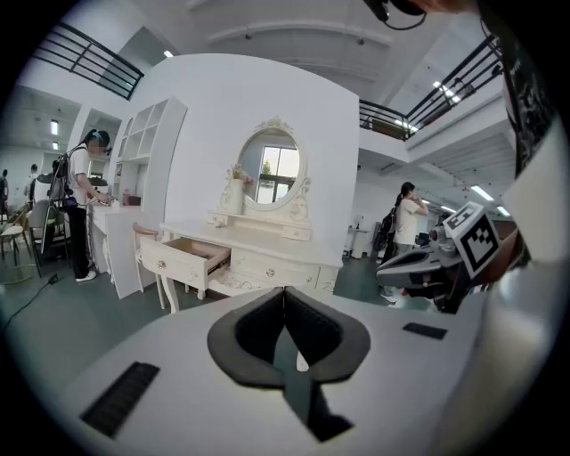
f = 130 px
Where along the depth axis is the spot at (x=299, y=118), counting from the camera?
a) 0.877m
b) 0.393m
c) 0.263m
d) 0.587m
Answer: a
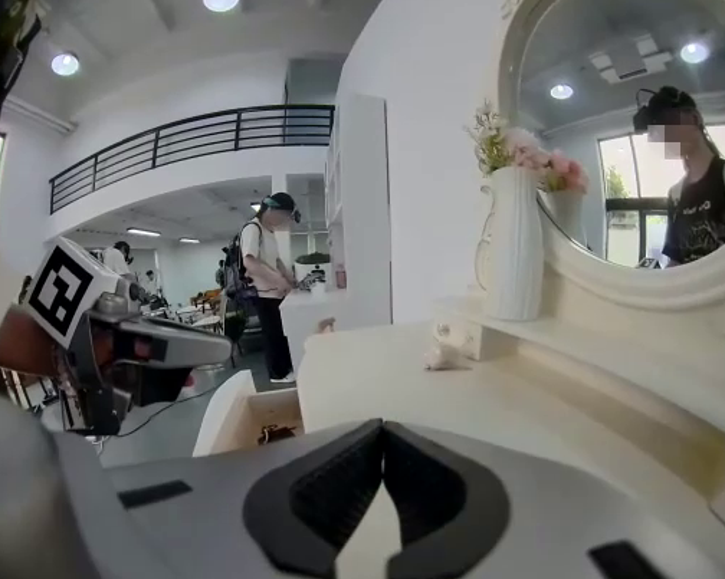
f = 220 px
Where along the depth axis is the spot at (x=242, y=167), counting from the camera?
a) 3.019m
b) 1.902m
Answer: a
